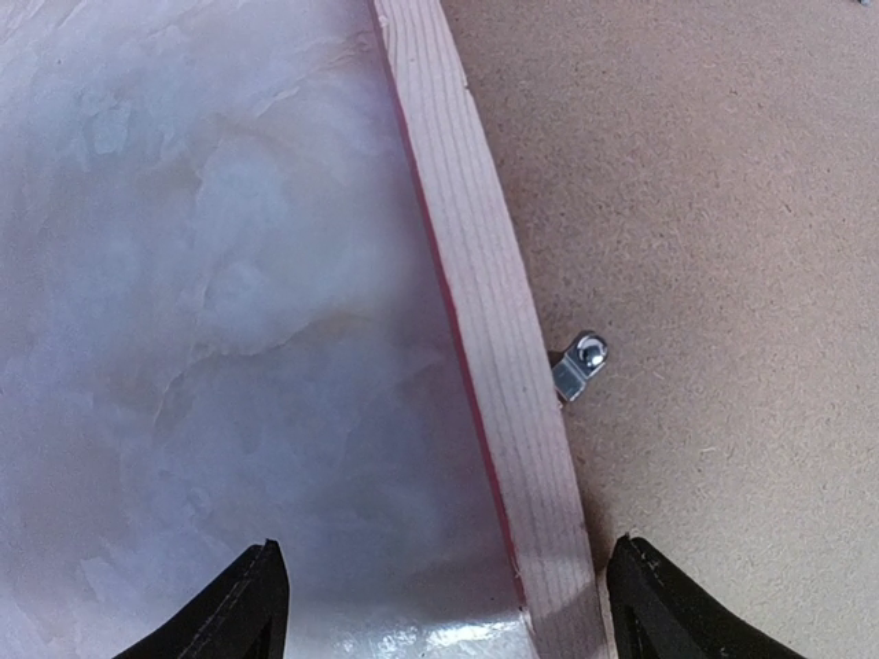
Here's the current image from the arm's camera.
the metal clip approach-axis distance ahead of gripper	30 millimetres
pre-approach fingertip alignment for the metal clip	Right: 30 millimetres, up: 33 millimetres
